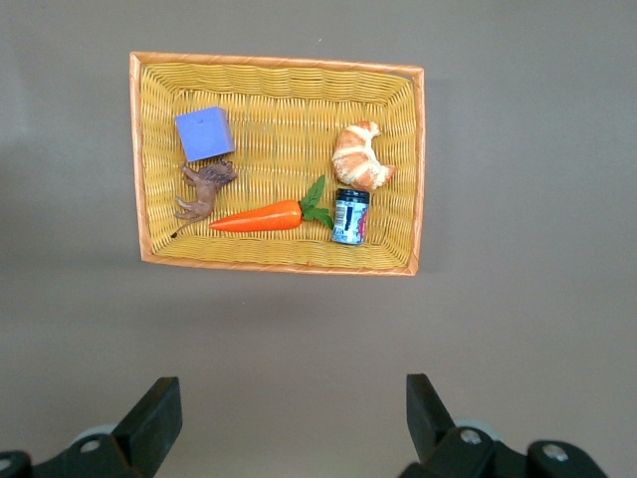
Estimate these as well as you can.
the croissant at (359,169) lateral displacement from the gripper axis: Right by 2.8 inches
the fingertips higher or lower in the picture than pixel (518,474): Higher
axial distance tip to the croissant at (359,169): 15.8 inches
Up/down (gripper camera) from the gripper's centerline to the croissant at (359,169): Up
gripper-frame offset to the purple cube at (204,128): Left by 5.7 inches, up by 6.6 inches, forward by 15.1 inches
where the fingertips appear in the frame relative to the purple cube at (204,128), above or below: Below
